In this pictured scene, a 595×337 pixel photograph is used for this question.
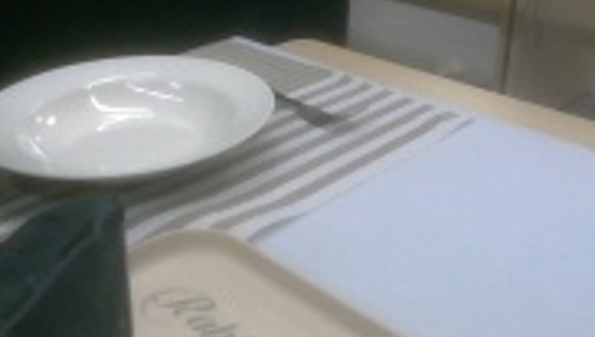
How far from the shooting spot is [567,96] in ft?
4.343

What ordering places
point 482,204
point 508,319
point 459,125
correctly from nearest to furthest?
point 508,319
point 482,204
point 459,125

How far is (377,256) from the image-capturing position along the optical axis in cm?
40.0

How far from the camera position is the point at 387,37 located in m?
1.524

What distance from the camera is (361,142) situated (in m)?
0.530

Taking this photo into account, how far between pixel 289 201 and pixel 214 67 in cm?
17.1

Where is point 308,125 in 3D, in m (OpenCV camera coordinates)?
(0.010, -0.033, 0.554)

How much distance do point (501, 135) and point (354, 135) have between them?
11.2 cm

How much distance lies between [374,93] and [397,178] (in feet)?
0.493

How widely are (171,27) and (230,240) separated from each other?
1.705ft

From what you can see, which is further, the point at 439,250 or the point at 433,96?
the point at 433,96

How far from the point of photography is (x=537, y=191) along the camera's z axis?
1.517 ft

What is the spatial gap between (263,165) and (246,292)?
14.7 centimetres

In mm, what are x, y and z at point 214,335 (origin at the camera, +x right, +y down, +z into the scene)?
(-39, 79, 337)

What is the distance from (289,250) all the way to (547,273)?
14.4 centimetres

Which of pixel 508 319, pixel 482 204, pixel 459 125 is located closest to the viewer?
pixel 508 319

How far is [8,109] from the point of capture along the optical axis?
1.692 feet

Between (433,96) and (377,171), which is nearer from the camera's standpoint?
(377,171)

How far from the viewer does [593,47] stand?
1.226 m

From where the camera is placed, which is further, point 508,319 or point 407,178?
point 407,178

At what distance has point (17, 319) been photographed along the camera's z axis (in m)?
0.061

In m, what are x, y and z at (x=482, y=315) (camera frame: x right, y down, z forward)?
(0.093, 0.074, 0.353)

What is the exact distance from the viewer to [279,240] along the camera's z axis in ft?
1.359
